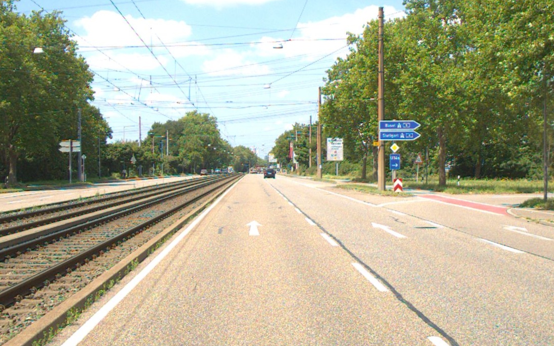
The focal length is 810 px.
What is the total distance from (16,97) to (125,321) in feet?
210

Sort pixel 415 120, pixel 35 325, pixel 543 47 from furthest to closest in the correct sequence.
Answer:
pixel 415 120 → pixel 543 47 → pixel 35 325

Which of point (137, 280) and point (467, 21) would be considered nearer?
point (137, 280)

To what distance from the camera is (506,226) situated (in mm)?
22311

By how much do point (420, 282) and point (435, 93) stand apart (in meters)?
42.5

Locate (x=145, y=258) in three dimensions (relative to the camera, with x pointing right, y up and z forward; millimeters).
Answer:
(-2153, -1346, 13353)

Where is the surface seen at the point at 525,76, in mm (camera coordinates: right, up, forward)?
(9077, 3363, 29838)

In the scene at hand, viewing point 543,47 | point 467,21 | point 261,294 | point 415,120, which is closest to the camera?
point 261,294

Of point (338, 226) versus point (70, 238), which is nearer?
point (70, 238)

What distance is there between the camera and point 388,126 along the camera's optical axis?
1977 inches

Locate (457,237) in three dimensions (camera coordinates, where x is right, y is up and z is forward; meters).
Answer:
(4.16, -1.41, 18.86)

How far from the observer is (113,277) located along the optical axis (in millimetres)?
10438

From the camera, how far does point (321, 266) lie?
12.7m

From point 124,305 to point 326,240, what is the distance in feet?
28.8

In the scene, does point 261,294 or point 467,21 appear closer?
point 261,294

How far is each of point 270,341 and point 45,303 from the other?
3.20m

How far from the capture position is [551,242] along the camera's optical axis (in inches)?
703

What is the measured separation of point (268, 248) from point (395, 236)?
4.57 m

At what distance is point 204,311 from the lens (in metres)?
8.54

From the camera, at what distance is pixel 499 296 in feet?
33.0

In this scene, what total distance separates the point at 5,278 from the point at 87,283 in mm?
2049

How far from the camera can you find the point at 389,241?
17.5m

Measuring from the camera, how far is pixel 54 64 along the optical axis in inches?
3084
